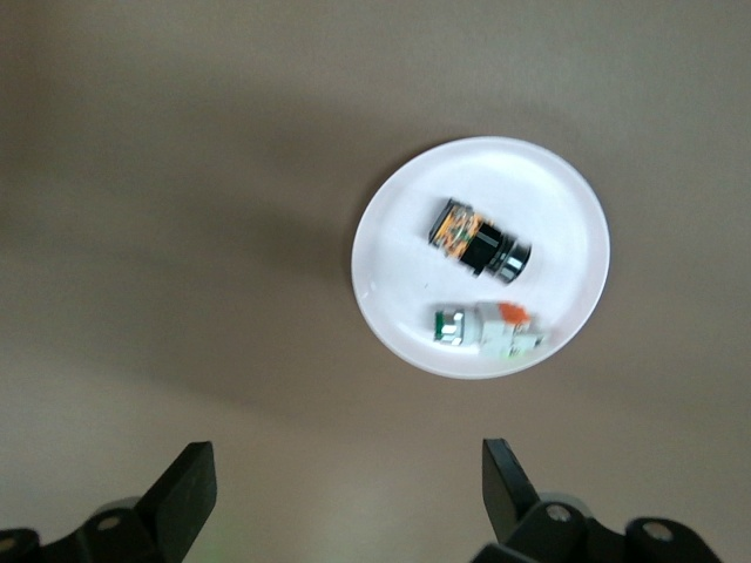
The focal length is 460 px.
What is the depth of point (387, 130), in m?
0.314
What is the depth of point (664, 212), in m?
0.322
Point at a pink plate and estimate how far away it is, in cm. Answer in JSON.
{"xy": [565, 198], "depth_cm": 31.5}
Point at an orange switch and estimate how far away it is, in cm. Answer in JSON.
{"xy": [474, 241], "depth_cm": 30.6}
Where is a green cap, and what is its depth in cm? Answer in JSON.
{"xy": [489, 329], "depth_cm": 33.5}
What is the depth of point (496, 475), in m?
0.128
